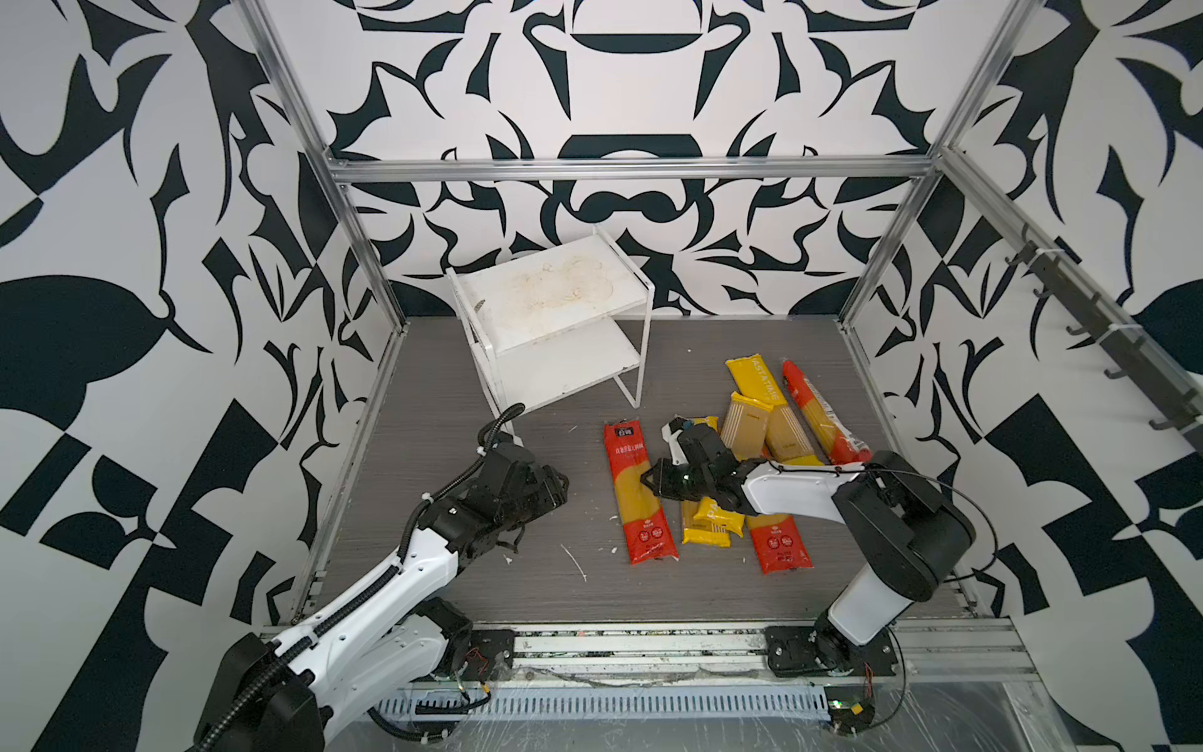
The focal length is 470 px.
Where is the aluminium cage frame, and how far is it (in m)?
(1167, 367), 0.560 m
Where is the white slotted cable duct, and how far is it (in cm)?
(557, 700), 72.1 cm
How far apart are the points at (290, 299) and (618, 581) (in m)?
0.781
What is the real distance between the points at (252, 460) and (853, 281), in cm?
133.8
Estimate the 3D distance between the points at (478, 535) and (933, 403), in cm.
92.5
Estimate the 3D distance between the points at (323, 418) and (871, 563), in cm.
97.8
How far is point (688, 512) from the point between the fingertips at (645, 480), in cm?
10.3
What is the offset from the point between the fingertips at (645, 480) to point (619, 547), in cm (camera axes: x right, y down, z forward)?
-5.3, 10.5, -6.8
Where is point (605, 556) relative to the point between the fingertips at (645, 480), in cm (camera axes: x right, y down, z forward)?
-7.8, 12.0, -7.2
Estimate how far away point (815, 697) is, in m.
0.721
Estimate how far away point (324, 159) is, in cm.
92.7
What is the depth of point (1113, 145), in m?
0.634
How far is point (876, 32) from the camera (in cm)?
79.2
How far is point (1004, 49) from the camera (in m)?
0.786
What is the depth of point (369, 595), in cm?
47.8
